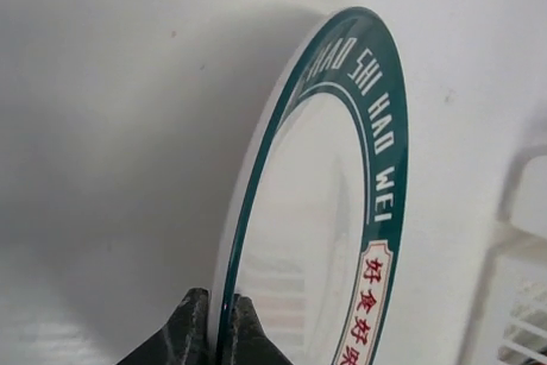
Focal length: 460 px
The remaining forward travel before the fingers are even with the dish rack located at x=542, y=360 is 3.3 inches.
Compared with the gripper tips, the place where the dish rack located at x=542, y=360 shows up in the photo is lower.
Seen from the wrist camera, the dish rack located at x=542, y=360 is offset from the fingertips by 9.7 inches to the right.
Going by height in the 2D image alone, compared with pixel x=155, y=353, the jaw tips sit higher.
